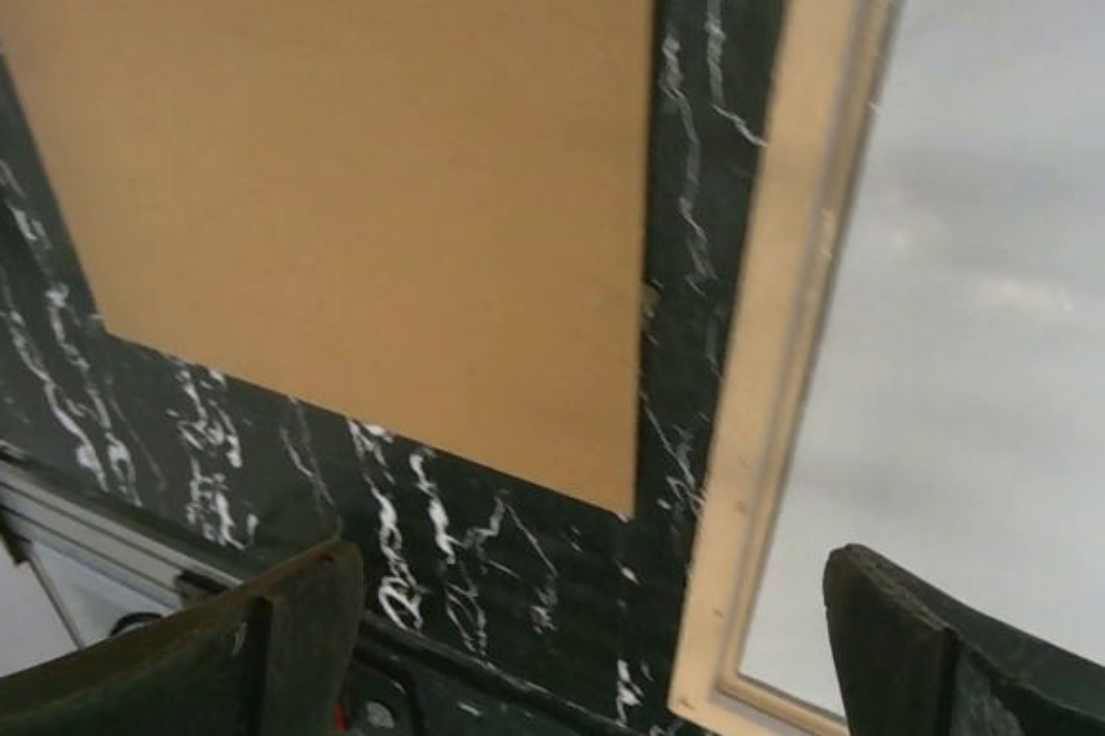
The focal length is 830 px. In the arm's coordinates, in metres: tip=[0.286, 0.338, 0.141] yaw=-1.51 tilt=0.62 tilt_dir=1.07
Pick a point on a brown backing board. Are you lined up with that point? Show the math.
Brown backing board: at (346, 167)
Going straight down, the gripper lands at: (813, 334)
Gap right in the image: about -0.173 m
Gap up in the image: about 0.028 m
Image right, in the arm's axes = (cos(yaw), sin(yaw)) = (cos(-1.51), sin(-1.51)) = (0.061, -0.998)
Image up, in the arm's axes = (-sin(yaw), cos(yaw)) = (0.998, 0.061)
Move = gap right * image right + gap up * image up = -0.173 * (0.061, -0.998) + 0.028 * (0.998, 0.061) = (0.017, 0.174) m
Target = tip + move = (0.286, 0.338) + (0.017, 0.174) = (0.303, 0.512) m
Length of the move = sqrt(0.017^2 + 0.174^2) = 0.175 m
Lined up (within 0.02 m)? 0.175 >= 0.02, so no
